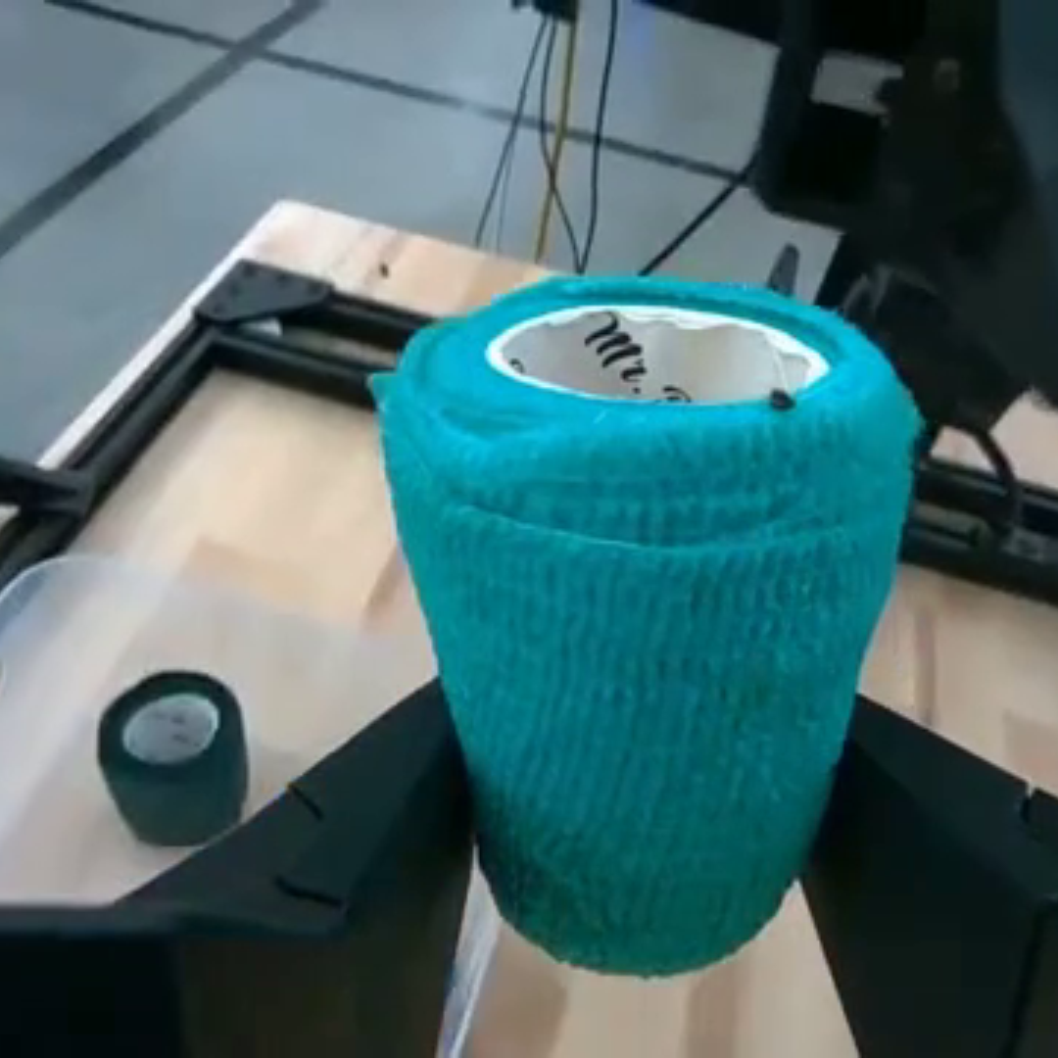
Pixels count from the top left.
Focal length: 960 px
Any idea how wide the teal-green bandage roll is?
3.8 cm
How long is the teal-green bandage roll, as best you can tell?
6.1 cm
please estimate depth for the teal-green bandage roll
6.3 cm
